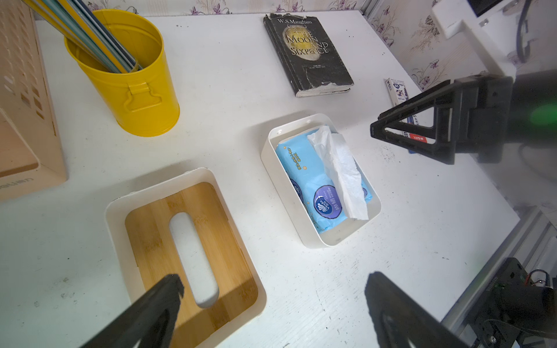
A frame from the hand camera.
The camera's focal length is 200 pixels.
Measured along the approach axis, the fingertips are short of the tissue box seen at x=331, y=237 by 14.3 centimeters.
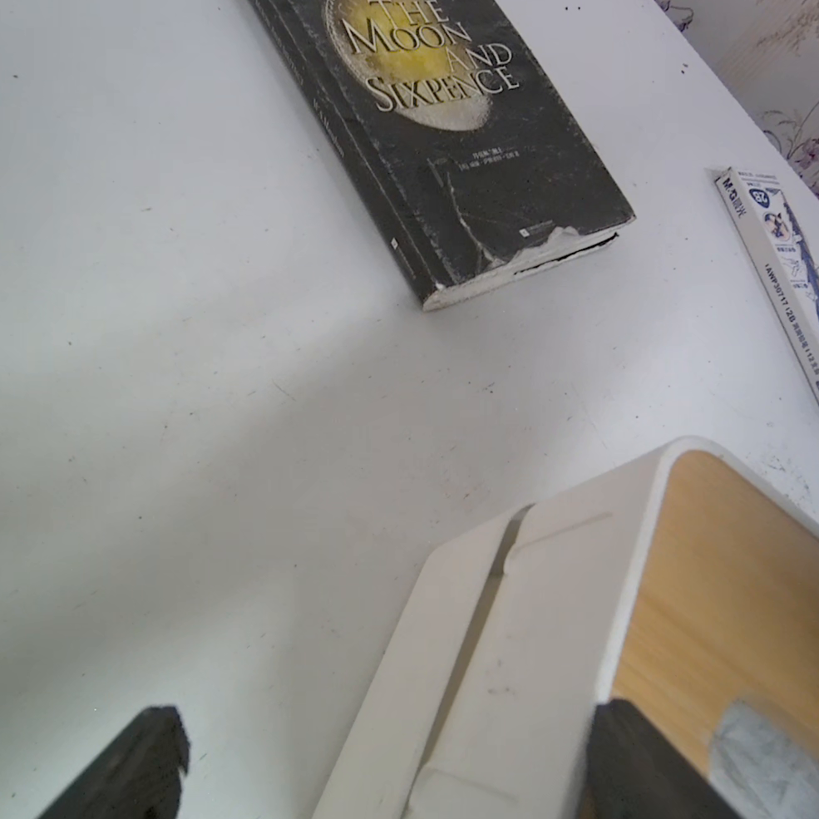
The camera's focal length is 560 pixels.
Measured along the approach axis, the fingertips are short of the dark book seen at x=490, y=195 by 24.0 centimeters.
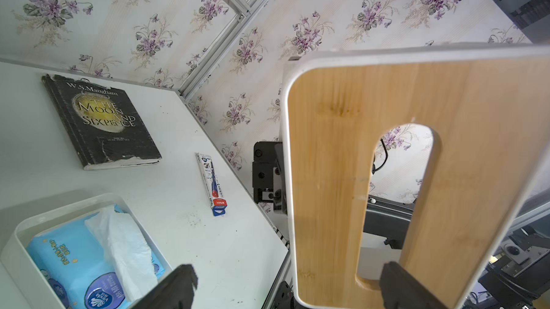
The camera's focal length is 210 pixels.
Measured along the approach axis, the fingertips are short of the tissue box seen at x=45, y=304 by 8.2 centimeters.
